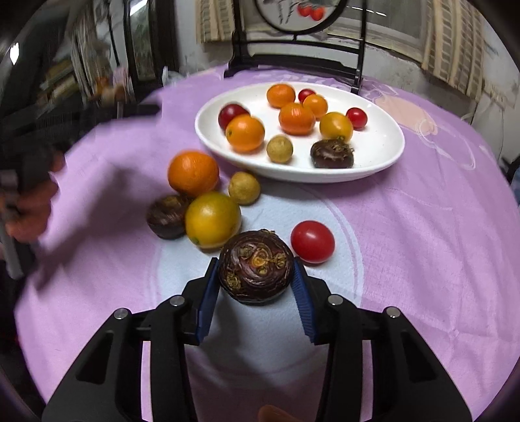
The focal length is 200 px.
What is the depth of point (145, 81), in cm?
125.0
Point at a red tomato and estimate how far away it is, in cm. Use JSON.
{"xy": [313, 243], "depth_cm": 11.7}
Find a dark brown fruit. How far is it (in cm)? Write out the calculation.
Pixel: (255, 261)
Endpoints: (228, 292), (281, 240)
Span in pixels = sqrt((281 - 228)^2 + (292 - 240)^2) = 74 px
Physical span: about 4.3 cm
Depth = focal length * physical span / span in pixels = 200 * 4.3 / 74 = 11.6 cm
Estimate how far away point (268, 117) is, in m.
0.258
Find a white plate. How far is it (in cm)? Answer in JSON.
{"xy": [378, 145], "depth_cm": 20.1}
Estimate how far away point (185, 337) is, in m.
0.062
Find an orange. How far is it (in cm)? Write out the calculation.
Pixel: (192, 172)
Endpoints: (186, 194), (201, 152)
Span in pixels = sqrt((201 - 186)^2 + (194 - 152)^2) = 45 px
Physical span: about 3.6 cm
Depth = focal length * physical span / span in pixels = 200 * 3.6 / 45 = 16.0 cm
